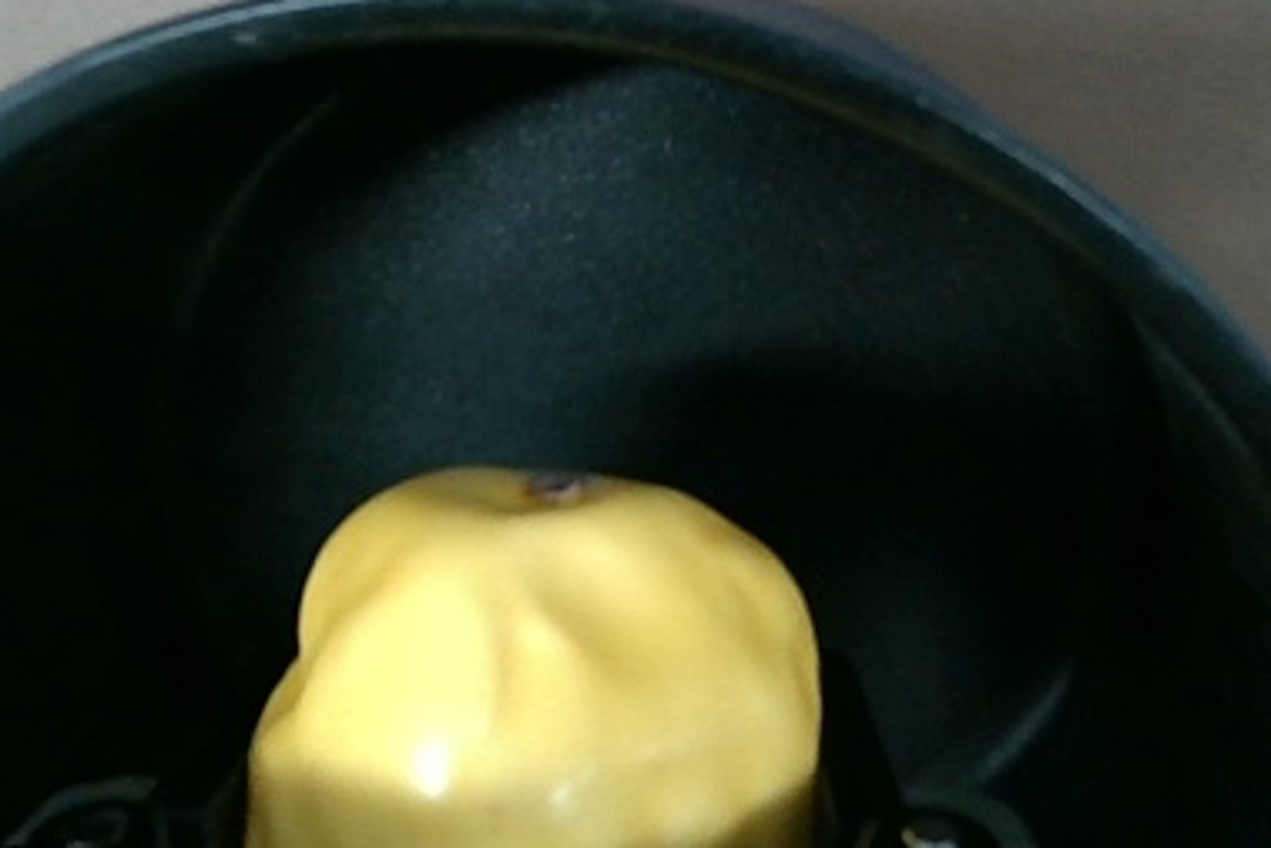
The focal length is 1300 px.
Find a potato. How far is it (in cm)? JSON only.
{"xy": [538, 759], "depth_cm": 11.1}
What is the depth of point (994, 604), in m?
0.200
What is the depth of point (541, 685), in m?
0.114
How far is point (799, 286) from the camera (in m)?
0.192
